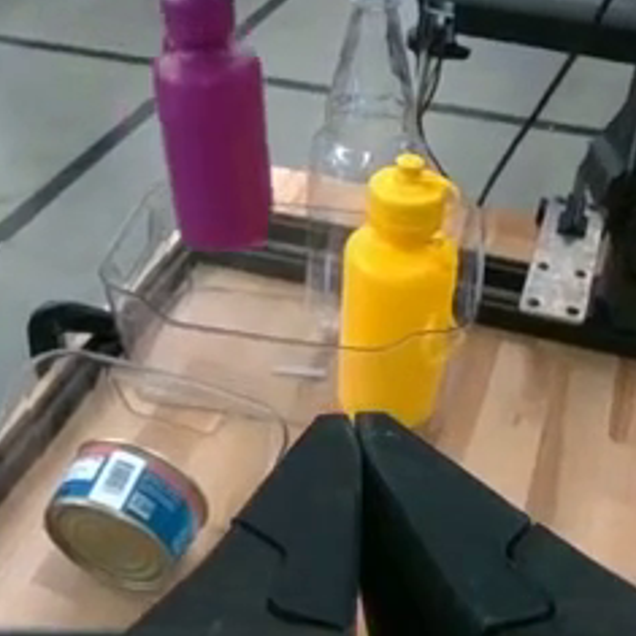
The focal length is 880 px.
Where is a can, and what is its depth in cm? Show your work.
Pixel: (125, 512)
Endpoints: (62, 478), (184, 548)
Size in pixels = √((184 - 62)² + (548 - 478)²) = 141 px
True size ≈ 7.6 cm
Distance = focal length × true size / size in pixels = 880 × 7.6 / 141 = 47.4 cm
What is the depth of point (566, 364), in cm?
67.0
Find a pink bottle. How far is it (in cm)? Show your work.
Pixel: (204, 69)
Endpoints: (160, 119), (262, 111)
Size in pixels = √((262 - 160)² + (119 - 111)²) = 102 px
True size ≈ 6.7 cm
Distance = focal length × true size / size in pixels = 880 × 6.7 / 102 = 57.8 cm
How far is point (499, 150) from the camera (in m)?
2.75
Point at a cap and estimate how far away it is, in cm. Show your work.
Pixel: (410, 188)
Endpoints: (368, 189), (448, 201)
Size in pixels = √((448 - 368)² + (201 - 189)²) = 81 px
True size ≈ 4.8 cm
Distance = focal length × true size / size in pixels = 880 × 4.8 / 81 = 52.1 cm
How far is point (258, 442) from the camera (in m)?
0.61
